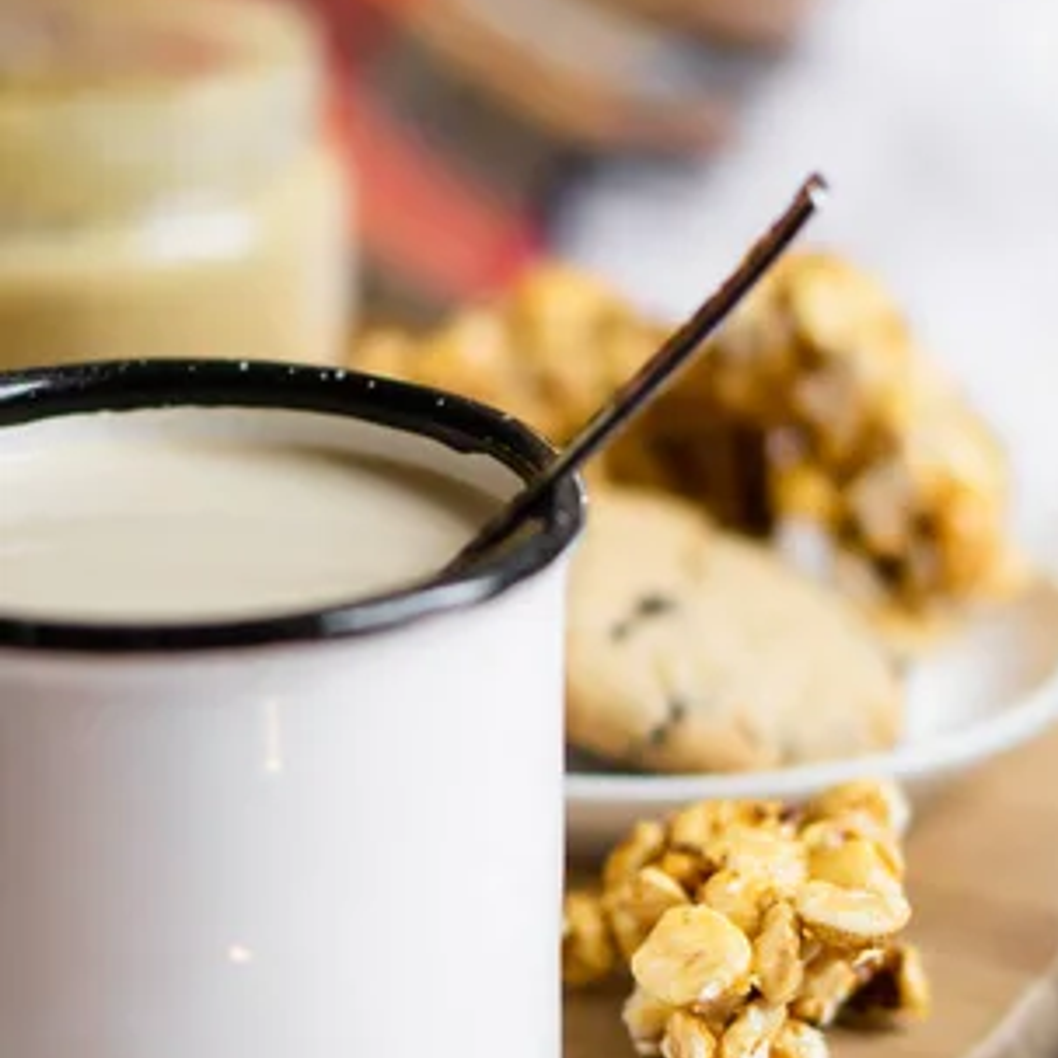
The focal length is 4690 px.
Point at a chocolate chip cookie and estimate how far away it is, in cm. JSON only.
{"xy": [714, 651], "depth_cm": 54.9}
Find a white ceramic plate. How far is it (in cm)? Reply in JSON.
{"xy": [937, 741], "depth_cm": 55.1}
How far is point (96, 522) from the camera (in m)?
0.468
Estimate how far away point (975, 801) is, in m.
0.570
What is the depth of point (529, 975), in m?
0.469
